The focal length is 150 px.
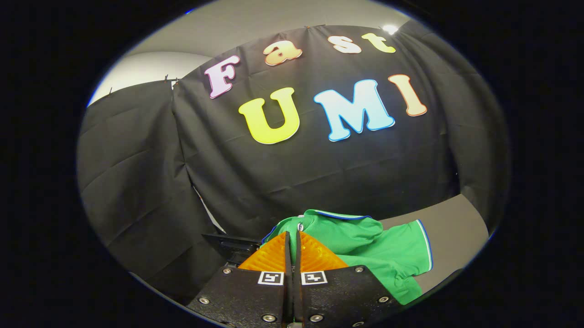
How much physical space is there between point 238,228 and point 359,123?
1.01 metres

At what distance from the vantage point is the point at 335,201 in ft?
2.61

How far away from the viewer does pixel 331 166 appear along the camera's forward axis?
75.6 cm

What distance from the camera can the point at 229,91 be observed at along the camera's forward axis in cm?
69.0

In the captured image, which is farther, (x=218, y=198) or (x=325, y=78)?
(x=218, y=198)

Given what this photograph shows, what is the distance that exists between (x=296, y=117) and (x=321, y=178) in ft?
1.29

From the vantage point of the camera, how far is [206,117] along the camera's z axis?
2.329 ft

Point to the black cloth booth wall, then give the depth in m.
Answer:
[283,173], 0.792 m

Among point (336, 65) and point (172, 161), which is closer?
point (336, 65)

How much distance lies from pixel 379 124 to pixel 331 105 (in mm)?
268

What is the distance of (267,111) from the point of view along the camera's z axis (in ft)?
2.39

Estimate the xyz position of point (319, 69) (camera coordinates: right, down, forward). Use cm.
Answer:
(12.4, -58.9, 60.8)

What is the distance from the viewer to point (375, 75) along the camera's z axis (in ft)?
1.76

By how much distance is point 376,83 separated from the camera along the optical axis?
21.68 inches

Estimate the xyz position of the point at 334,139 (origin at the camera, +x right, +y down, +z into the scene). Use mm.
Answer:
(195, -158, 718)

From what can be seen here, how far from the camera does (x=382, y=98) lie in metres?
0.57

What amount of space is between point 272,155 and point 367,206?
25.42 inches

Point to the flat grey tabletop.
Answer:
[449,218]

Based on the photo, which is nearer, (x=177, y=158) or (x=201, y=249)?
(x=201, y=249)
